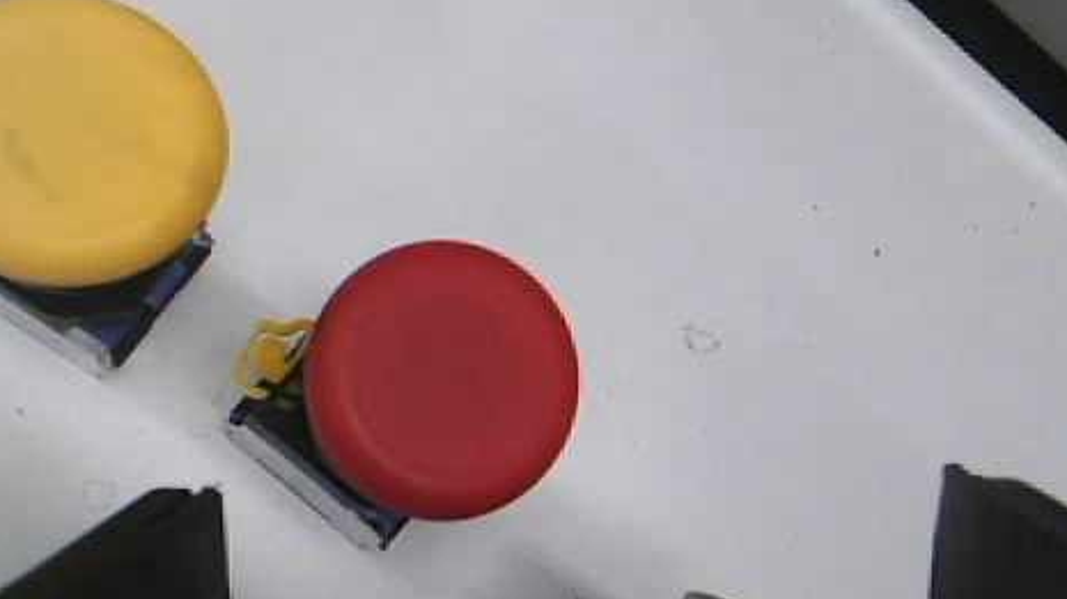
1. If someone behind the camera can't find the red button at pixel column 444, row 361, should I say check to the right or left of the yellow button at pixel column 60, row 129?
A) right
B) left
A)
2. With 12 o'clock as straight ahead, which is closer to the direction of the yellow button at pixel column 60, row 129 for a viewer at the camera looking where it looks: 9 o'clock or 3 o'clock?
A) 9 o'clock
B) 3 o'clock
A)
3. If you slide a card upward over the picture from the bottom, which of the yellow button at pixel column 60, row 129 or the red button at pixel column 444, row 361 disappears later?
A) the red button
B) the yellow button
B)
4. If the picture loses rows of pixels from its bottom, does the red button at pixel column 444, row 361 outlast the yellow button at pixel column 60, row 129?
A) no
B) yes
A)
